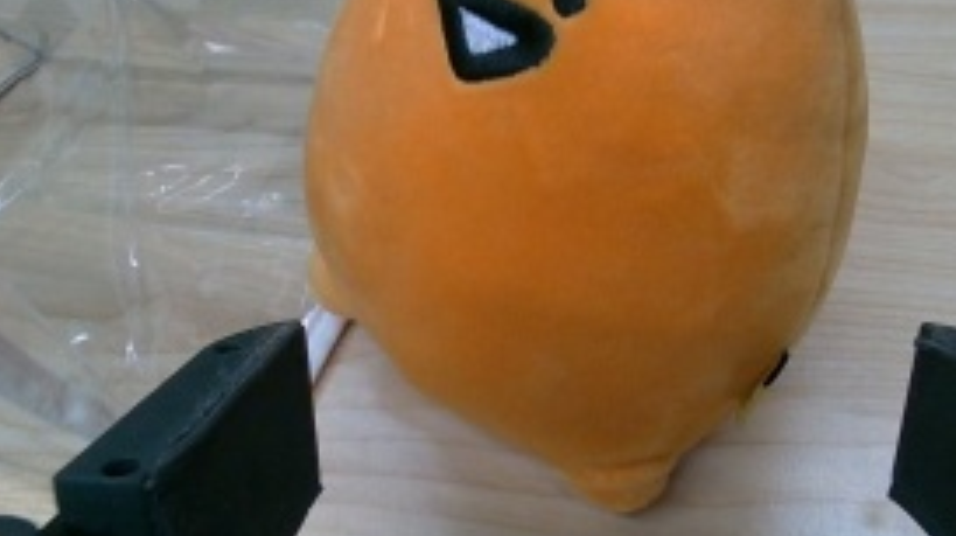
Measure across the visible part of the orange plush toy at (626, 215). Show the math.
Actual size ≈ 10.9 cm
Edge pixels: (309, 215), (852, 215)
Size in the image = 852 - 309 = 543 px
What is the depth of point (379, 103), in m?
0.138
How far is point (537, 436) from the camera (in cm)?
16.2
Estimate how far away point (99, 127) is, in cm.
33.3
